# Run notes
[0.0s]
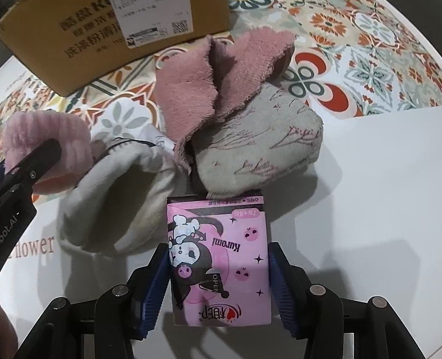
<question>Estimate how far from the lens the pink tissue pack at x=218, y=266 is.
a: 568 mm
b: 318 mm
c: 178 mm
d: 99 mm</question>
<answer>d</answer>
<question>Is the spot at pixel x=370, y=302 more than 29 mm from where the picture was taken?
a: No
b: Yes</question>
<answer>b</answer>
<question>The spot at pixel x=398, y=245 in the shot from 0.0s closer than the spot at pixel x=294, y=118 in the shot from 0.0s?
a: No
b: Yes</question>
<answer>a</answer>
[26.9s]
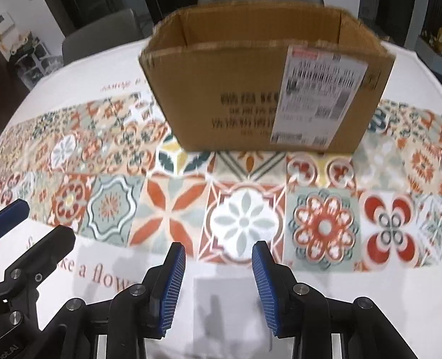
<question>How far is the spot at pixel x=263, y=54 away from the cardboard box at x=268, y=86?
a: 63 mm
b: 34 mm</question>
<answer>b</answer>
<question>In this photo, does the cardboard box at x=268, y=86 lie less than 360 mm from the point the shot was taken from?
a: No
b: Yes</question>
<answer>b</answer>
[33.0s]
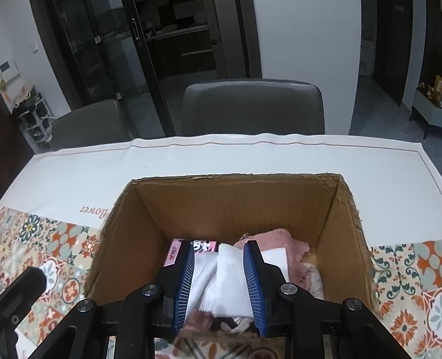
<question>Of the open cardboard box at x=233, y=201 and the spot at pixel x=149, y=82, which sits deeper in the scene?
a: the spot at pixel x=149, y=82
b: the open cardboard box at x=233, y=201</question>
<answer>a</answer>
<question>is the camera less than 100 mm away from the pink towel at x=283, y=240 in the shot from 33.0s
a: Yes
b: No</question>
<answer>b</answer>
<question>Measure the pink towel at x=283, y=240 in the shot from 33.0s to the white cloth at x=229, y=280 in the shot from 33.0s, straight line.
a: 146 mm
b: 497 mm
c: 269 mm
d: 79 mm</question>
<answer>d</answer>
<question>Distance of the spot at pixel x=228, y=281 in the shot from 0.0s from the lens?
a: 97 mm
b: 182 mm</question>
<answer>a</answer>
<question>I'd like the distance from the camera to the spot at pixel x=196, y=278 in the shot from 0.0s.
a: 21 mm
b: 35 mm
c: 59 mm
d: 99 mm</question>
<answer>d</answer>
